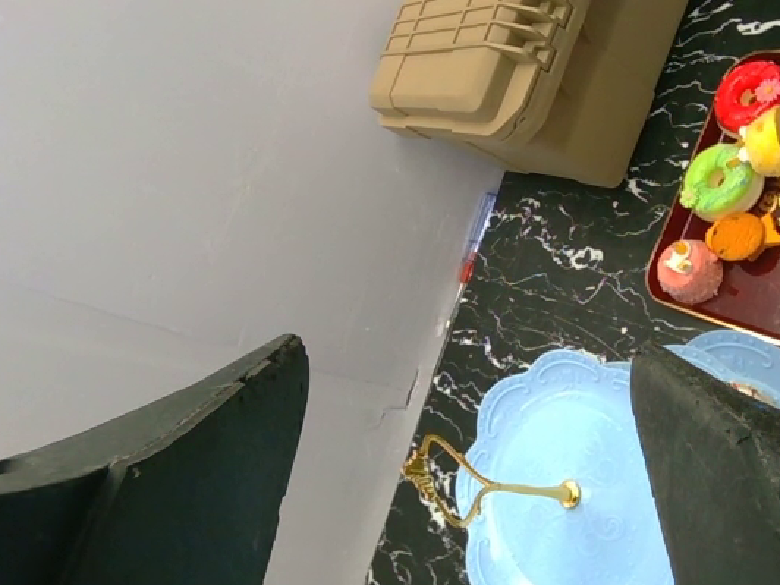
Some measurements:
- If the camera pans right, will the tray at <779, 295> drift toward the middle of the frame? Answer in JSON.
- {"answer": "yes"}
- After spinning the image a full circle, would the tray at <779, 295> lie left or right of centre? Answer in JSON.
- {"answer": "right"}
